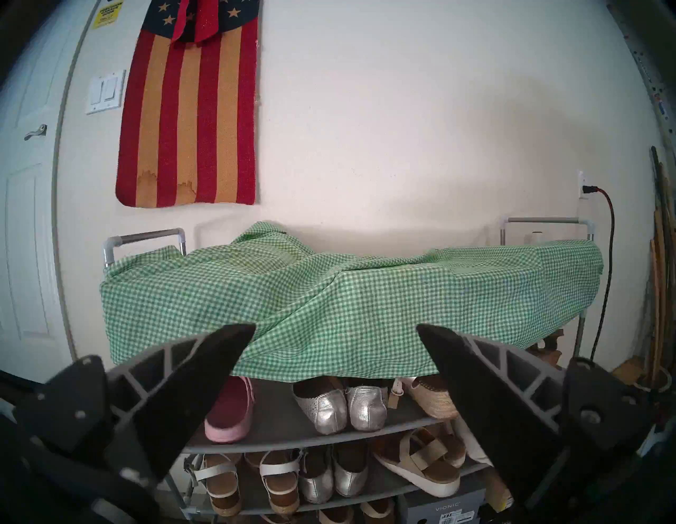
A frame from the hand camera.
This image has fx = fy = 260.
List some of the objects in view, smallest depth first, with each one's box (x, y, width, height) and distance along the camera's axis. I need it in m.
1. green checkered cloth: [100, 222, 503, 160]; 0.318 m
2. beige wedge sandal: [190, 453, 51, 64]; 0.380 m
3. silver flat shoe: [346, 379, 41, 53]; 0.396 m
4. white strap sandal: [259, 450, 44, 65]; 0.401 m
5. silver flat shoe: [292, 376, 56, 59]; 0.401 m
6. pink shoe: [204, 376, 51, 67]; 0.404 m
7. silver flat shoe: [298, 446, 36, 58]; 0.424 m
8. metal shoe rack: [166, 380, 320, 142]; 0.432 m
9. beige wedge sandal: [370, 428, 90, 70]; 0.443 m
10. silver flat shoe: [333, 440, 35, 57]; 0.490 m
11. striped flag wall hanging: [116, 0, 143, 208]; 0.576 m

